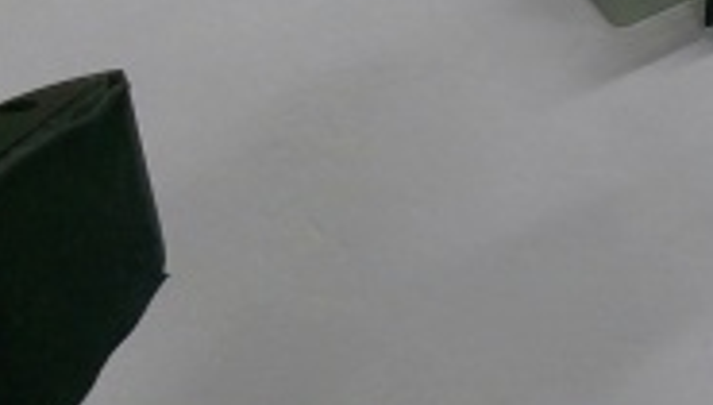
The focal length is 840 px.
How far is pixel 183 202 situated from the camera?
8.71 inches

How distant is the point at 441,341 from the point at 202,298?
5.7 centimetres

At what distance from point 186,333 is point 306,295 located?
2.8 centimetres

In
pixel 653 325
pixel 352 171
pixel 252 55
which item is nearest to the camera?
pixel 653 325

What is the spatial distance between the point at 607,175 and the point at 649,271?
1.13 inches

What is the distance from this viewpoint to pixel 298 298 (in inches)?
8.10

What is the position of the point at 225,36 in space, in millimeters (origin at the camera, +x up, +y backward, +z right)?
(47, -245, -36)

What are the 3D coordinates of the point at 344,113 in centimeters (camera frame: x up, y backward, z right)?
(2.4, -22.9, -0.2)

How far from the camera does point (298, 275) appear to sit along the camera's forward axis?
209 mm

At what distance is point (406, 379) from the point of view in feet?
0.636

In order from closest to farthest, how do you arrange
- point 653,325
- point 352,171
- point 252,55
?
point 653,325
point 352,171
point 252,55

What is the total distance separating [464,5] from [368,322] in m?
0.100

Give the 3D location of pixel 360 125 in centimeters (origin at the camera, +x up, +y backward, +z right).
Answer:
(2.1, -22.7, 0.2)

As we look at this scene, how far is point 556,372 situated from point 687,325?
3.4 cm

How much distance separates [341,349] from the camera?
0.199 metres

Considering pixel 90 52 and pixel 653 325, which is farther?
pixel 90 52

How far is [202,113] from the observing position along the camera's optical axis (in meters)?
0.233

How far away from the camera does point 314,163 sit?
0.731 ft

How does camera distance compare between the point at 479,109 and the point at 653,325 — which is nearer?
the point at 653,325

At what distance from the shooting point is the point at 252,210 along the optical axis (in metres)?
0.218

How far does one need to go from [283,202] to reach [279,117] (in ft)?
0.085

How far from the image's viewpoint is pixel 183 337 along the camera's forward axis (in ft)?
0.670
